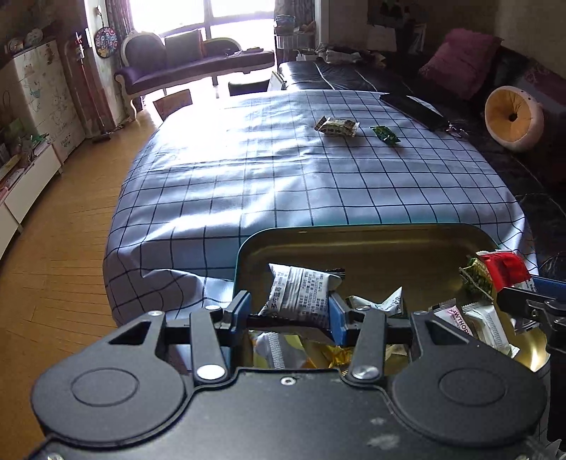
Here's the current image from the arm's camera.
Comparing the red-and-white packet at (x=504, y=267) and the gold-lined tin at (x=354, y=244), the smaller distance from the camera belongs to the red-and-white packet.
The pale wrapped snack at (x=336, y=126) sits 42.1 cm from the camera.
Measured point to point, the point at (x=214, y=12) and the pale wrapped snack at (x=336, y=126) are 293.4 cm apart.
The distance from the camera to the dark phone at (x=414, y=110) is 49.3 cm.
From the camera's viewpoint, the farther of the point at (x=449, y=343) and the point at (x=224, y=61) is the point at (x=224, y=61).
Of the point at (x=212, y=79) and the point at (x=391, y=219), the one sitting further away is the point at (x=212, y=79).
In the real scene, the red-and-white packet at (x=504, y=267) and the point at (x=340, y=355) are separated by 15.0 cm, point to point.
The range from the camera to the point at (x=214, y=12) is 207.6 cm.
